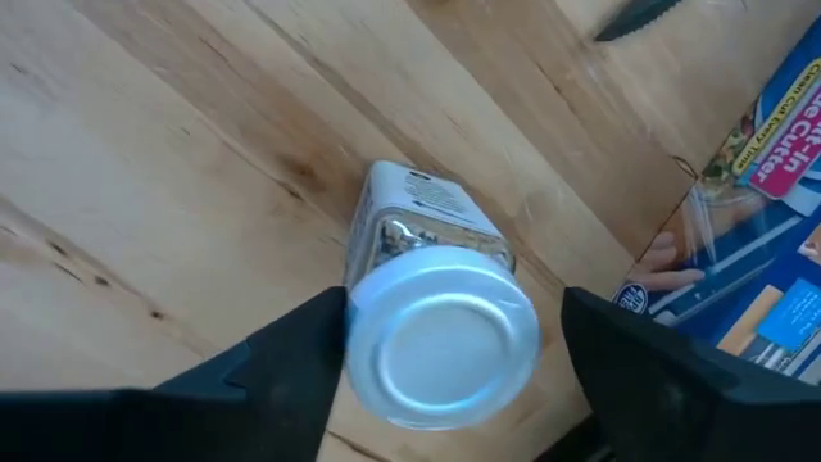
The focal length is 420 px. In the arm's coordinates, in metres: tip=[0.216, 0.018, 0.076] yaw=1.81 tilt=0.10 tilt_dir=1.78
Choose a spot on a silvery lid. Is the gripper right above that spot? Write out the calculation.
Silvery lid: at (443, 340)
Going straight down, the gripper lands at: (458, 304)
Error right in the picture ≈ -0.007 m
Error up in the picture ≈ 0.002 m
Picture right, in the arm's axes = (cos(yaw), sin(yaw)) = (cos(1.81), sin(1.81)) = (-0.237, 0.972)
Picture up, in the arm's axes = (-sin(yaw), cos(yaw)) = (-0.972, -0.237)
Move = error right × picture right + error up × picture up = -0.007 × (-0.237, 0.972) + 0.002 × (-0.972, -0.237) = (0.000, -0.007) m
Target = tip + move = (0.216, 0.018) + (0.000, -0.007) = (0.216, 0.011) m
Distance to move = √(0.000² + (-0.007)²) = 0.007 m
Lined up (within 0.02 m)? 0.007 < 0.02, so yes
